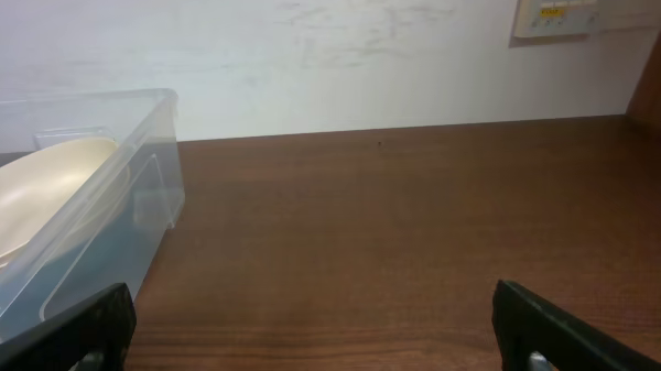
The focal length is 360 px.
can see the cream bowl: Yes.
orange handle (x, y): Orange handle not visible.
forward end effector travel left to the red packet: Red packet not visible.
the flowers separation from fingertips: Flowers not visible.
